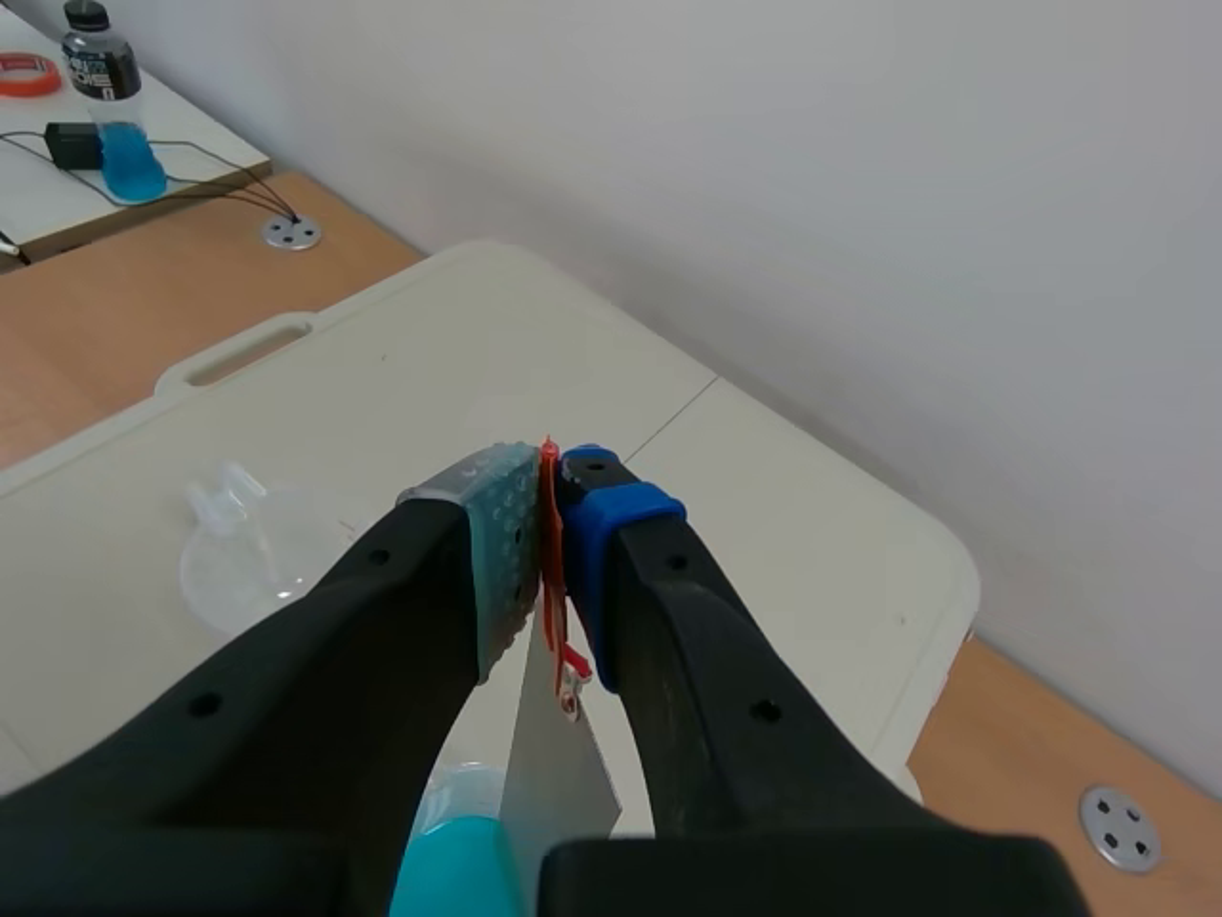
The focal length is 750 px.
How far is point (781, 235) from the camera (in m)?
0.699
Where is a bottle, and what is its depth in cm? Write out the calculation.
Pixel: (104, 71)
Edge pixels: (88, 107), (139, 90)
Apparent size = √((139 - 88)² + (107 - 90)²) = 54 px
Actual size ≈ 6.4 cm
Distance from the camera = focal length · actual size / apparent size = 750 · 6.4 / 54 = 88.9 cm
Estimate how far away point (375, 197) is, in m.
1.009
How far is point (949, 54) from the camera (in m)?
0.538
